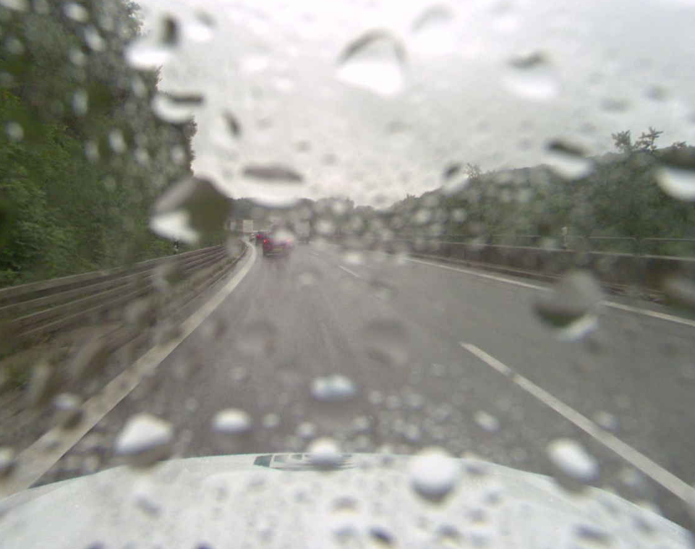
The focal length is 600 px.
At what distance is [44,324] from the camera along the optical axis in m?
7.35

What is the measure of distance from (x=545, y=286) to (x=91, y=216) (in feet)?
39.0

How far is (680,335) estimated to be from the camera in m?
8.85

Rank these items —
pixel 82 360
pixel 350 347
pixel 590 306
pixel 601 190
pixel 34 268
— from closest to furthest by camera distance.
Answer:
1. pixel 82 360
2. pixel 350 347
3. pixel 34 268
4. pixel 590 306
5. pixel 601 190

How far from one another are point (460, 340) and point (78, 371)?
493cm

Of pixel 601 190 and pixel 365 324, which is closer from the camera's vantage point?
pixel 365 324

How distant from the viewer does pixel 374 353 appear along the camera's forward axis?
7534 mm

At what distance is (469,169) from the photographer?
5203cm

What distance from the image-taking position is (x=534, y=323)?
10.1m

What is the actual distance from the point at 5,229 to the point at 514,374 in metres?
7.25

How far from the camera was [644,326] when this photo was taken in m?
9.82

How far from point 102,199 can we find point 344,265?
11.9m

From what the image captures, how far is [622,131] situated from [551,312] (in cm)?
2528

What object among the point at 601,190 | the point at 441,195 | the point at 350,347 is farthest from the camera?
the point at 441,195

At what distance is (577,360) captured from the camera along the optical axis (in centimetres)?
729

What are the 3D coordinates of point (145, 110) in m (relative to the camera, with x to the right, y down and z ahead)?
(-17.44, -13.92, 49.10)

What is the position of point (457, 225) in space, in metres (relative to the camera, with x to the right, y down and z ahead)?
(7.89, -3.69, 45.00)

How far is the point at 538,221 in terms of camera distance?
38.2 meters

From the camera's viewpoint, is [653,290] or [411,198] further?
[411,198]

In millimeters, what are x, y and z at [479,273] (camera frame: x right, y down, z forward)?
(4234, -95, 20355)

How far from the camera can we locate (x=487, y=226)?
3688 centimetres

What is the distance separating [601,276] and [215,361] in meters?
12.0

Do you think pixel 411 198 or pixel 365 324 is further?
pixel 411 198
